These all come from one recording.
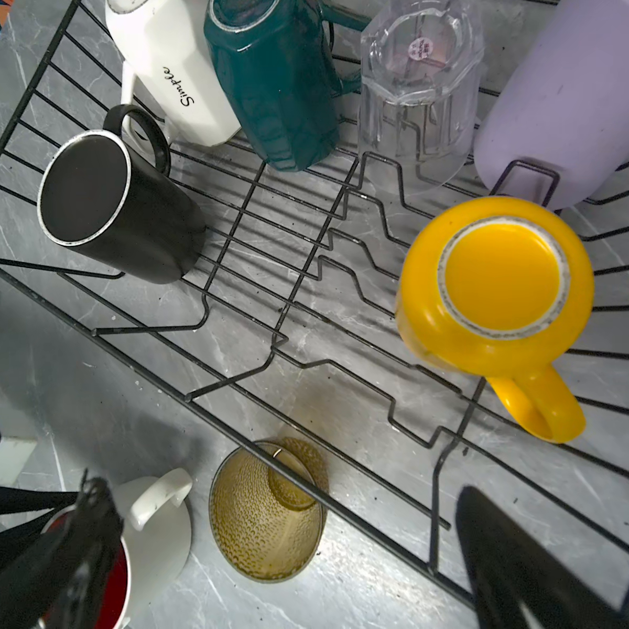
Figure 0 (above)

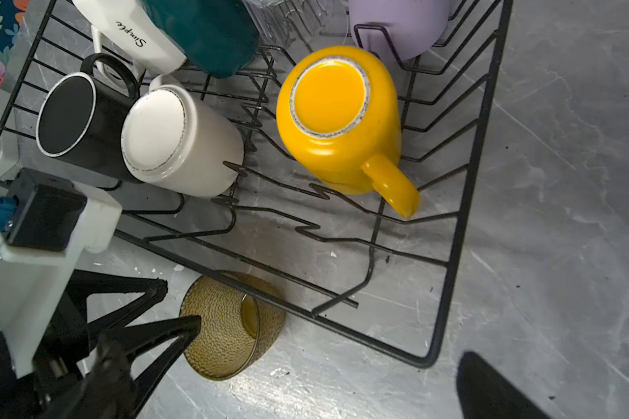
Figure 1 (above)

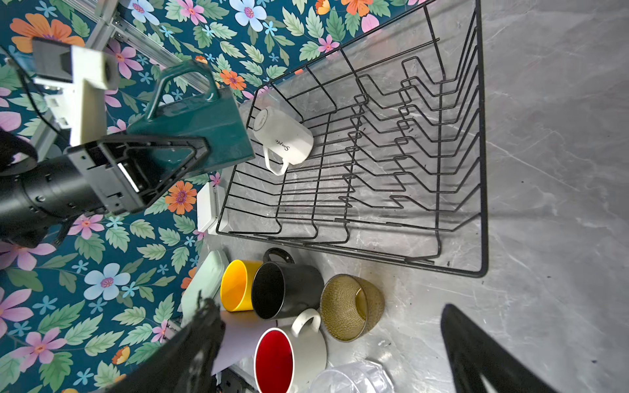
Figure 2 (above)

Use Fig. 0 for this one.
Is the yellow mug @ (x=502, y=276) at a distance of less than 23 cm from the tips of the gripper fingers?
yes
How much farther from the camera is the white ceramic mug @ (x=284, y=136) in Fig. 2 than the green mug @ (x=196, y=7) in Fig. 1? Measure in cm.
14.2
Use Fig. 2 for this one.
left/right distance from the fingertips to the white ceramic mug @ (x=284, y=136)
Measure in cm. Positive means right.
-8.1
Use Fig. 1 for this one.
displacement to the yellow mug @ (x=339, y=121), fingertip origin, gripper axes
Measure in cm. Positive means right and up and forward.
(+3.2, +2.8, +13.1)
